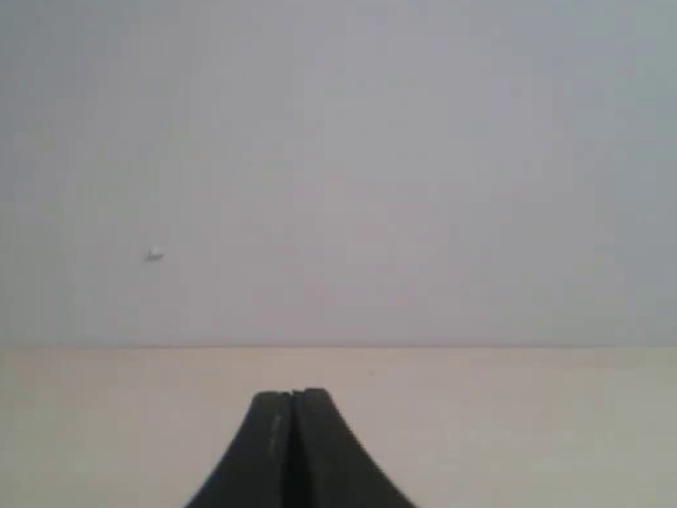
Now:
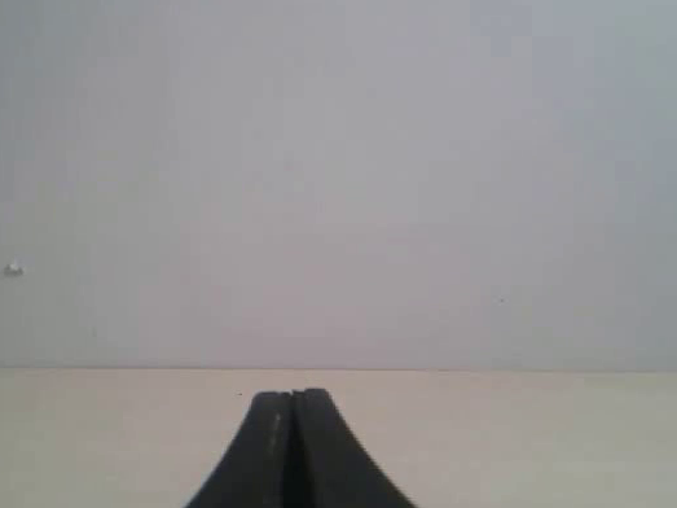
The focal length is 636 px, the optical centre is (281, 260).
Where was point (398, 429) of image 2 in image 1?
[557, 404]
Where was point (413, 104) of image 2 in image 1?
[564, 54]
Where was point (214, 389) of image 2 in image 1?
[356, 362]
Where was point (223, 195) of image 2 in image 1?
[358, 167]
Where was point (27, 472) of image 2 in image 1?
[187, 439]
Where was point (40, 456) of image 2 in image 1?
[197, 425]
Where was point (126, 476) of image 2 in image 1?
hidden
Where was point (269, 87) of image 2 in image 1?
[403, 51]
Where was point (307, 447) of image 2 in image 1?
on the gripper
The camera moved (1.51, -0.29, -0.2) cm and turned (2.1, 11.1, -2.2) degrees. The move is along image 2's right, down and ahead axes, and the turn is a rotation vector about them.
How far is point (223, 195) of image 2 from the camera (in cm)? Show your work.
Same point in image 1: (358, 167)
Lens distortion: small
Without the rotation = (358, 167) rotated by (-2.1, -11.1, 2.2) degrees = (237, 192)
Disparity in x = 237 − 223 = 14 px
Pixels from centre = 237 − 281 = -44 px
Depth = (focal length × move right − pixels from centre × move ahead) ÷ disparity = (636 × 1.51 − (-44) × (-0.2)) ÷ 14 = (960.36 − 8.8) ÷ 14 = 951.56 ÷ 14 = 68.0 cm
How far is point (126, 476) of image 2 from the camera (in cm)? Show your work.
Same point in image 1: hidden, so can't triangulate
Estimated depth ≈ 55.0 cm
